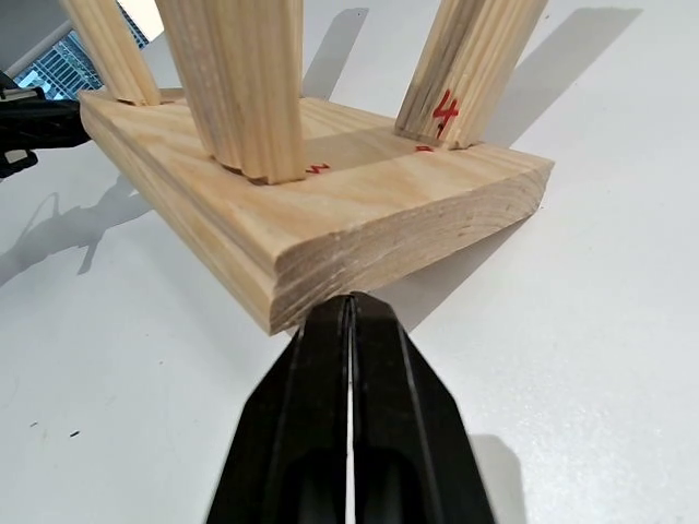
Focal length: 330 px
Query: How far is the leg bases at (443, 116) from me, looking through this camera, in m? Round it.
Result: It's about 0.15 m away.
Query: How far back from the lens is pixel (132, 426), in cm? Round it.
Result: It's 18 cm away.
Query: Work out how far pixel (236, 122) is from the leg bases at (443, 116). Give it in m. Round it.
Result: 0.10 m or so.
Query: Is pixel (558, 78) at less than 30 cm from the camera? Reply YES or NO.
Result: YES
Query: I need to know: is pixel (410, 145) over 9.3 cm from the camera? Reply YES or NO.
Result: YES
